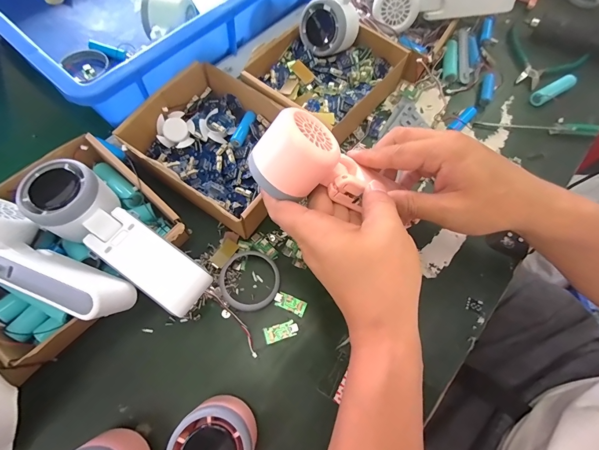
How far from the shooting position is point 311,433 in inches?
10.60

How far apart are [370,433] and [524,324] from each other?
0.398 m

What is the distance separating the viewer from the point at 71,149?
1.005ft

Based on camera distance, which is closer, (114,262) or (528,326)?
(114,262)

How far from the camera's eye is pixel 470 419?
386 mm

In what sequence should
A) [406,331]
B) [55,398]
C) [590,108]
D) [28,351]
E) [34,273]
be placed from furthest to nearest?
1. [590,108]
2. [55,398]
3. [28,351]
4. [34,273]
5. [406,331]

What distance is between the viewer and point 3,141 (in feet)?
1.542

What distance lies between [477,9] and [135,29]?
1.496 ft

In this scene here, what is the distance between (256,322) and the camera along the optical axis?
30.5 centimetres

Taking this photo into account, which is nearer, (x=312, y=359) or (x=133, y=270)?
(x=133, y=270)

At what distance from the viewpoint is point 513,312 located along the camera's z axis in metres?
0.479

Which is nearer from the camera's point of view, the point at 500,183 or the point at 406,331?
the point at 406,331

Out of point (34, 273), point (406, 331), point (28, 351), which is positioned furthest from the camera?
point (28, 351)

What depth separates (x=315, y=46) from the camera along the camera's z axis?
0.382 m

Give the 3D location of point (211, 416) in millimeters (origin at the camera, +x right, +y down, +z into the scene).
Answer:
(-63, 137, 226)

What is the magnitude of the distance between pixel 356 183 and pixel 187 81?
9.29 inches

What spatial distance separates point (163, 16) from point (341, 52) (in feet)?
0.737

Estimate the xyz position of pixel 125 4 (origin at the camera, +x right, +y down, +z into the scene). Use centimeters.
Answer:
(-25.3, -32.1, 45.8)

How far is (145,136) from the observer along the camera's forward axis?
13.49 inches

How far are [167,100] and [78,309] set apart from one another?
23.6 centimetres

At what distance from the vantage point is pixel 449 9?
1.316 feet

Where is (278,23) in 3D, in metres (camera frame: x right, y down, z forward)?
(-0.032, -0.302, 0.473)

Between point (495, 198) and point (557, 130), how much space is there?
267 mm
